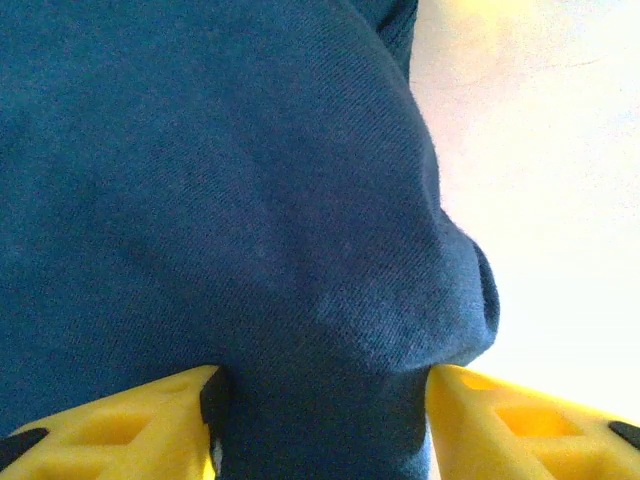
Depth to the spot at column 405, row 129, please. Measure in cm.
8
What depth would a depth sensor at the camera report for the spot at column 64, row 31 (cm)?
10
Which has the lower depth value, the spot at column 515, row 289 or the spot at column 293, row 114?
spot at column 293, row 114
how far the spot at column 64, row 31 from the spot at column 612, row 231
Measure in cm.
17
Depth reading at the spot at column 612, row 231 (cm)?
13
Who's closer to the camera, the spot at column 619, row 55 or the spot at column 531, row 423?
spot at column 531, row 423
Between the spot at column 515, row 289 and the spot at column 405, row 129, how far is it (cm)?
6
